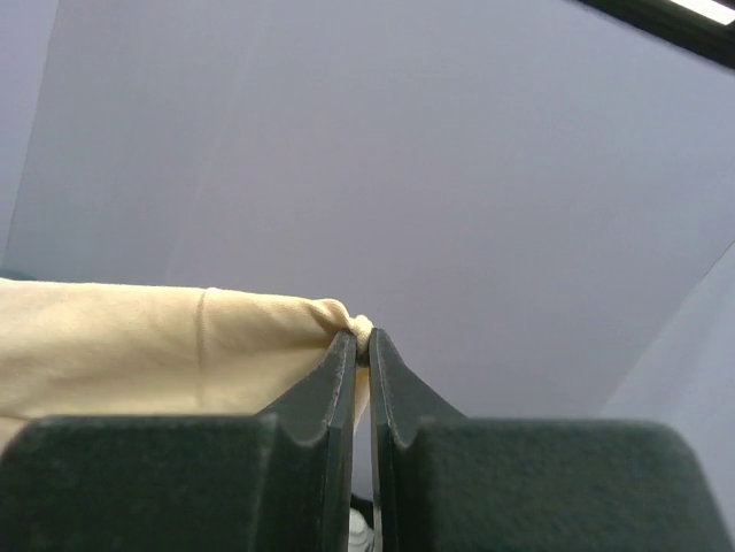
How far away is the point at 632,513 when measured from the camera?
0.097 feet

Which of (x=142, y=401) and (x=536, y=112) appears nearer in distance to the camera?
(x=142, y=401)

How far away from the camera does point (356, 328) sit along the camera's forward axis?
0.449 feet

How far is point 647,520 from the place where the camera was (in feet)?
0.097

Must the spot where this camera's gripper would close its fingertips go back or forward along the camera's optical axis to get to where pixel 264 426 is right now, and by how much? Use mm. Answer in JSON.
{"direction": "back", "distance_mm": 115}

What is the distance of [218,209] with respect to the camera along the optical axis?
85.1 cm

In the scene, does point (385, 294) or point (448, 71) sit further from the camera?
point (385, 294)

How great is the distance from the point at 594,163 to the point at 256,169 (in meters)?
0.562

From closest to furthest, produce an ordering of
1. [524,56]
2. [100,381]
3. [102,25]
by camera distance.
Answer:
[100,381] < [524,56] < [102,25]

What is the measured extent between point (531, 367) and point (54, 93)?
1050 millimetres

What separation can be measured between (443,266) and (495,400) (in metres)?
0.253

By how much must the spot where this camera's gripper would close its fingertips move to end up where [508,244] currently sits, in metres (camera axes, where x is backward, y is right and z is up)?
(-0.582, 0.229, 0.079)

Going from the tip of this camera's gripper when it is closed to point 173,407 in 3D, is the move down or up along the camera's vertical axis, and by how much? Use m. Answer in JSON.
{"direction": "down", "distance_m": 0.021}

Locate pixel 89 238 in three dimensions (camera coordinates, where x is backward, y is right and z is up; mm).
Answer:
(-942, -588, 89)

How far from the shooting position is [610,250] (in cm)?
69.6

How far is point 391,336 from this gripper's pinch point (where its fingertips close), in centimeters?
66.7

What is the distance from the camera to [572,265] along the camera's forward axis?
0.713m

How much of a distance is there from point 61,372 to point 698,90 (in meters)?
0.801

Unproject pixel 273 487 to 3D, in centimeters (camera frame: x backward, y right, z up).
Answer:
(-3.6, -0.7, -1.6)

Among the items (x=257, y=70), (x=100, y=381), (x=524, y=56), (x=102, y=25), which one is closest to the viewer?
(x=100, y=381)

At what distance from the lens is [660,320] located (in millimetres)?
698

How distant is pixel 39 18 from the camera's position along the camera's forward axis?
2.712 feet

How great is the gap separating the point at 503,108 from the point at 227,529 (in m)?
0.754

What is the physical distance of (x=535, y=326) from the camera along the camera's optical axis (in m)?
0.744

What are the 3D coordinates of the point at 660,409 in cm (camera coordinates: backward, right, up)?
(-71.9, 47.2, -20.7)

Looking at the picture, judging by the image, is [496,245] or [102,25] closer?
[496,245]

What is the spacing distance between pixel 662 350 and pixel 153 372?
778 millimetres
